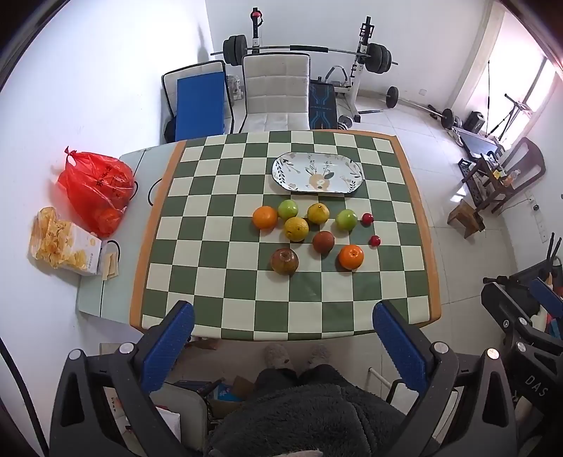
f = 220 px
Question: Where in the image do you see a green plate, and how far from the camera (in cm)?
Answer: Green plate not found.

